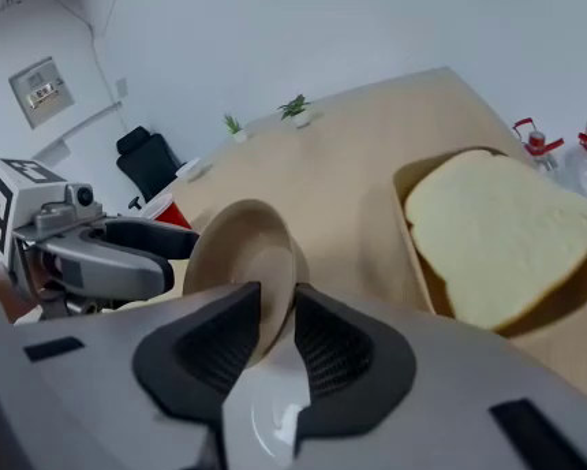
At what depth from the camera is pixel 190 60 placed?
0.86 m

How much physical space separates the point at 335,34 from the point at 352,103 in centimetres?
35.8

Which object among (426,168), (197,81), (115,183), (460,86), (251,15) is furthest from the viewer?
(115,183)

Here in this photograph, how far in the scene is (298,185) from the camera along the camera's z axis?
34.8 cm

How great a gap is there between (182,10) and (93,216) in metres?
1.35

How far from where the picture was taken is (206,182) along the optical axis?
55.9 cm

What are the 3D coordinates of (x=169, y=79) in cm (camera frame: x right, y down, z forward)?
(-88.4, -105.4, 103.5)

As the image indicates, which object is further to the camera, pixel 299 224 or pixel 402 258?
pixel 299 224

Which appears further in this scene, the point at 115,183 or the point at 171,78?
the point at 115,183

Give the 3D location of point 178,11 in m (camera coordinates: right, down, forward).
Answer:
(-0.652, -1.209, 0.615)

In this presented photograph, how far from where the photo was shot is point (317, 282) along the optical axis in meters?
0.21

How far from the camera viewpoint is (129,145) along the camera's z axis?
148.7cm

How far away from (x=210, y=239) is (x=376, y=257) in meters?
0.15

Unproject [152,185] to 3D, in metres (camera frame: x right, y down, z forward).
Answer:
(-1.362, -0.423, 1.689)

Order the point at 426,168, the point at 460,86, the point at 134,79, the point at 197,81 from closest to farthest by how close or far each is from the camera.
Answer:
the point at 426,168
the point at 460,86
the point at 197,81
the point at 134,79

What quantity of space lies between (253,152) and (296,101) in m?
0.20

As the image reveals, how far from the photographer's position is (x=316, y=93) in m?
0.80

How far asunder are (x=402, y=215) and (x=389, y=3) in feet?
2.73

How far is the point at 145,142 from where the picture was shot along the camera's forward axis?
1544 mm

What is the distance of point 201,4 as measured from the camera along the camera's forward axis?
56.9cm

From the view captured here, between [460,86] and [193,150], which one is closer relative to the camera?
[460,86]

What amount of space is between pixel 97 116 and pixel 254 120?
172.2 cm

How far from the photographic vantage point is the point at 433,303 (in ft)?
0.38
